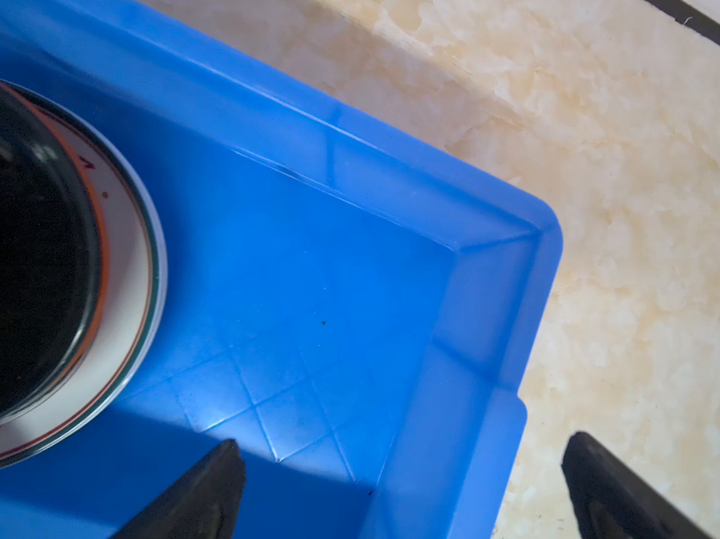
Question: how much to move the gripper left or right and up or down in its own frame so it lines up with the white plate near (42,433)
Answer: Left by 7.1 inches, then down by 2.3 inches

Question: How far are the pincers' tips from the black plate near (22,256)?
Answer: Approx. 7.3 inches

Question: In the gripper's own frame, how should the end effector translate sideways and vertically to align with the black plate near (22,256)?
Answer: Left by 6.6 inches, then up by 0.9 inches

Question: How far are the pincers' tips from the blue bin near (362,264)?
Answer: Approx. 5.5 inches

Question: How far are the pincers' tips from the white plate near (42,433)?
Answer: Approx. 7.7 inches

